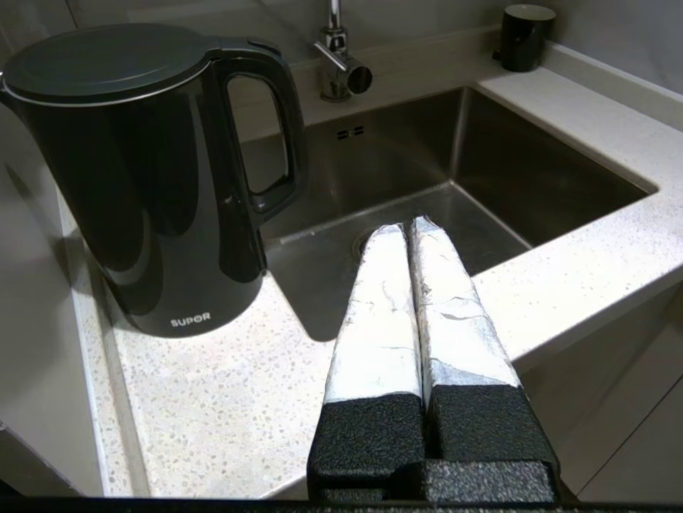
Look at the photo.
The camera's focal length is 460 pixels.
How much distance separates the camera from the electric kettle at (144, 177)? Report lengths in inches. Reply in plain English.

The electric kettle at (144, 177) appears at a camera distance of 11.1 inches.

Let me know the depth of the surface at (427, 194). Report lengths in inches. Reply in plain English.

Measured from the camera, the surface at (427, 194) is 35.0 inches away.

Say how far the surface at (516, 50) is from the electric kettle at (144, 177). Report lengths in inches. Reply in plain English.

The surface at (516, 50) and the electric kettle at (144, 177) are 28.4 inches apart.

how far between the surface at (363, 167) and the surface at (373, 159)
Report lengths in inches. Reply in plain English.

Measured point to point, the surface at (363, 167) and the surface at (373, 159) are 0.9 inches apart.

